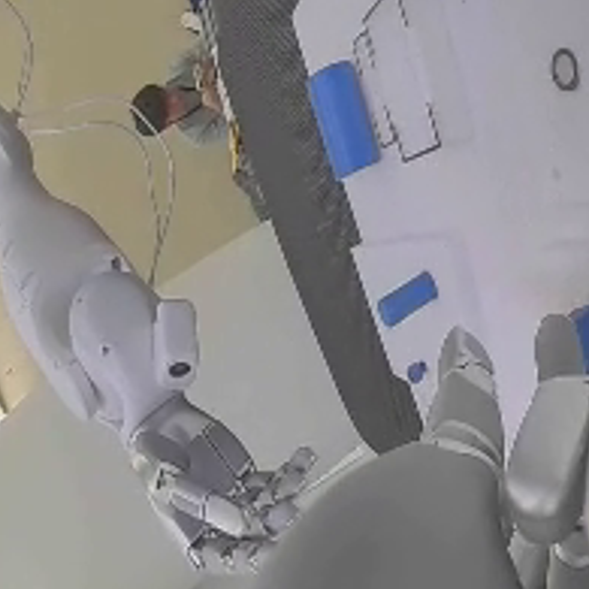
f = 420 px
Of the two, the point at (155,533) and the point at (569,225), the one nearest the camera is the point at (569,225).
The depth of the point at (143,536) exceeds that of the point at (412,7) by 1.084 m.
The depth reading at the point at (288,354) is 1.479 m.
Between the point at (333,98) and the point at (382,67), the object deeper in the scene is the point at (333,98).
